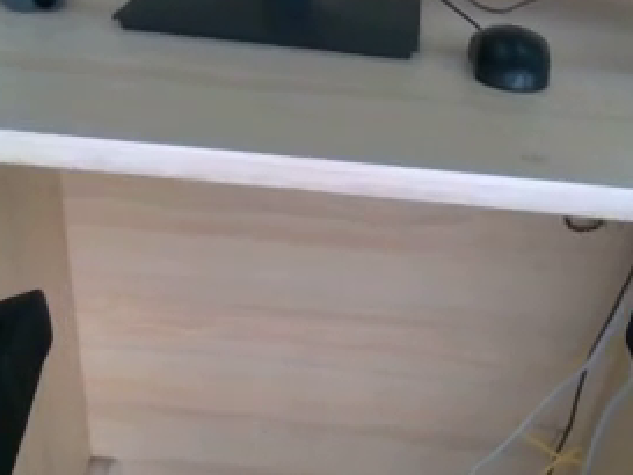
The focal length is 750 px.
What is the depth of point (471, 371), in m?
1.001
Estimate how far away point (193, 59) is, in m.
0.486
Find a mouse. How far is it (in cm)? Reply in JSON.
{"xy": [508, 49], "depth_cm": 48.2}
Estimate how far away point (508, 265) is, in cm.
90.5
